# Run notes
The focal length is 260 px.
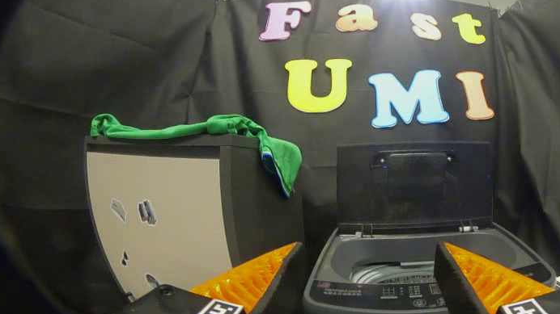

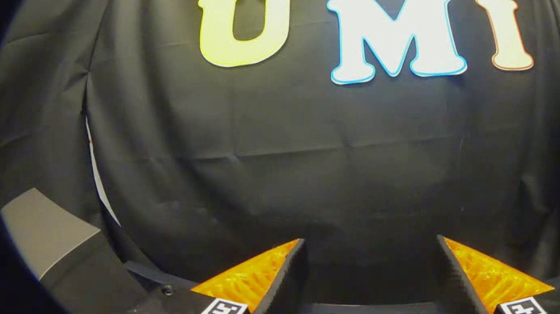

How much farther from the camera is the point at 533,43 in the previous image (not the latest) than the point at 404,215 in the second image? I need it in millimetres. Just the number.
117

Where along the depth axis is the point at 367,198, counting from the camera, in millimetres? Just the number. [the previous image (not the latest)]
566

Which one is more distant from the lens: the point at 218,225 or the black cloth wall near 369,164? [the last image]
point at 218,225

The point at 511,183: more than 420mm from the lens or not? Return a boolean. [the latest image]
true

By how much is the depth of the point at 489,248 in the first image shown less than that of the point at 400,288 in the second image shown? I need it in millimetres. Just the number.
291

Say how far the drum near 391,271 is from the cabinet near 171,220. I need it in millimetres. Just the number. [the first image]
456

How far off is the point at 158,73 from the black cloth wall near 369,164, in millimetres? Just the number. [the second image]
728

